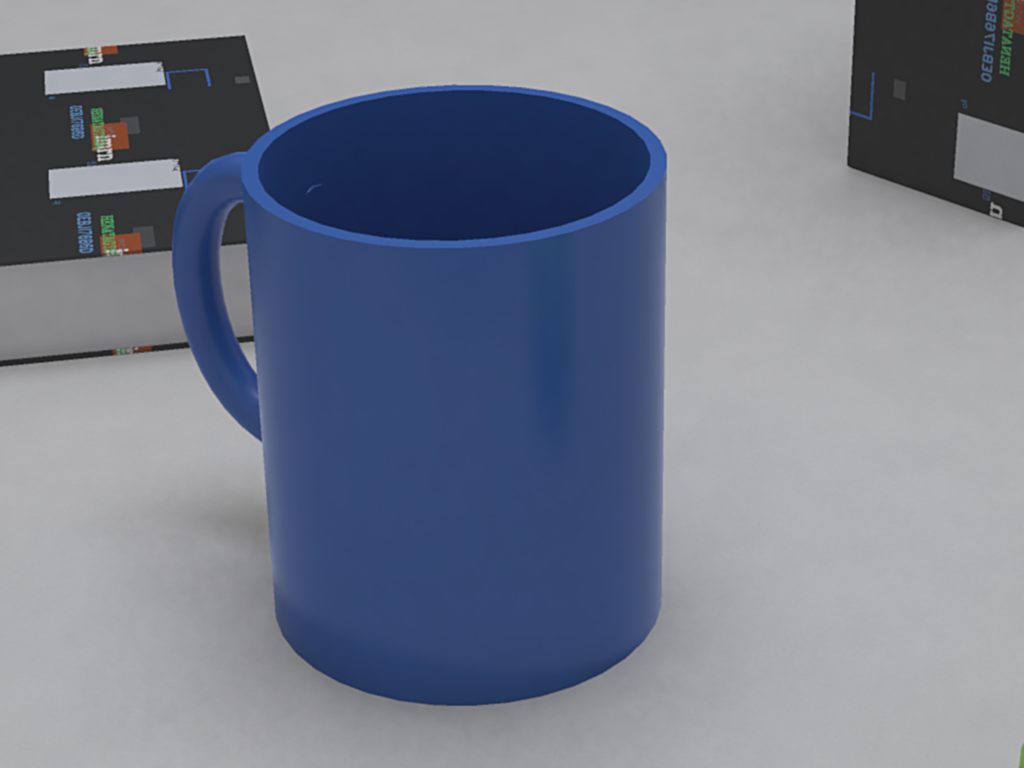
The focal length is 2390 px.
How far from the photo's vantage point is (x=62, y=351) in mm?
573

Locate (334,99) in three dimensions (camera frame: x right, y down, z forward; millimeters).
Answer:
(-54, -86, 724)

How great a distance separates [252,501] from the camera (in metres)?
0.512

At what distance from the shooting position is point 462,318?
1.336ft

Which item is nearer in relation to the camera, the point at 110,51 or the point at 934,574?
the point at 934,574

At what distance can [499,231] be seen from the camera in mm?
480

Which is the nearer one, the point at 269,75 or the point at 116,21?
the point at 269,75

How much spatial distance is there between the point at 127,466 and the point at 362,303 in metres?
0.135

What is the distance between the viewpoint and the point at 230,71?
0.669 meters

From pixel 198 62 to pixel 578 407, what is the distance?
0.289m

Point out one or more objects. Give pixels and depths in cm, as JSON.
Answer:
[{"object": "mug", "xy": [448, 382], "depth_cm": 41.3}]

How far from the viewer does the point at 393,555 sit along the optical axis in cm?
43.1

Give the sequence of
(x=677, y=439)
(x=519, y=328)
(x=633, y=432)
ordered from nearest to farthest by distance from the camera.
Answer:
(x=519, y=328), (x=633, y=432), (x=677, y=439)

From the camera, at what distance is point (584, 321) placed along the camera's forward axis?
416 mm

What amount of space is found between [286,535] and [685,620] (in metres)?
0.081

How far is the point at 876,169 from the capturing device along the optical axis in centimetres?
66.1

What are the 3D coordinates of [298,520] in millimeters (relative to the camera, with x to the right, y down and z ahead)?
(-39, 25, 443)

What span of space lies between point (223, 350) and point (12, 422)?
3.00 inches
